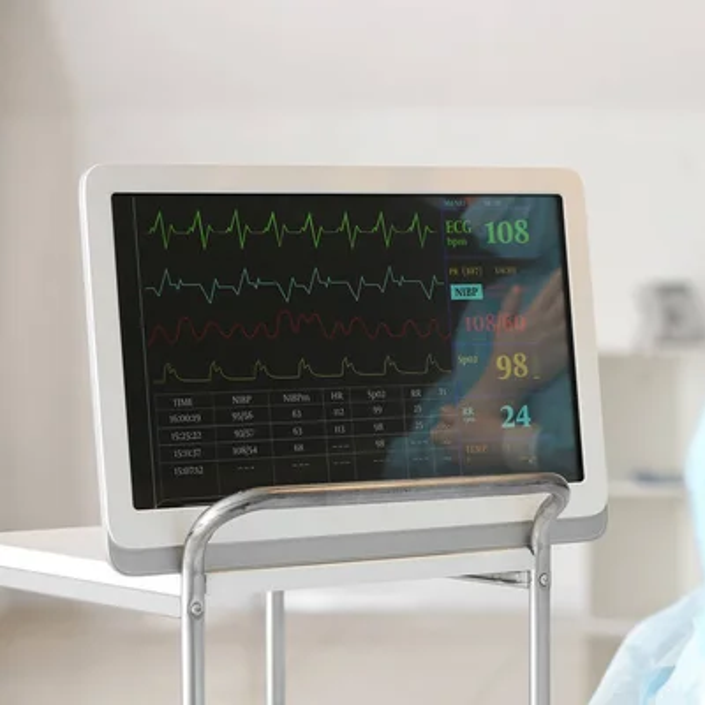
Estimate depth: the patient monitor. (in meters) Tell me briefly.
Approximately 1.74 m.
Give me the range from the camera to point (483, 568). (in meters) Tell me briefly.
Close to 1.76 m.
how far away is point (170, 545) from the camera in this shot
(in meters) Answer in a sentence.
That's 1.65 m.
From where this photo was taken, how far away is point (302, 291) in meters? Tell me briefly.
Close to 1.73 m.
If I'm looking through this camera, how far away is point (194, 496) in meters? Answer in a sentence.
I'd say 1.67 m.
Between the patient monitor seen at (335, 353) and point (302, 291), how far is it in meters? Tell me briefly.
0.05 m or so.
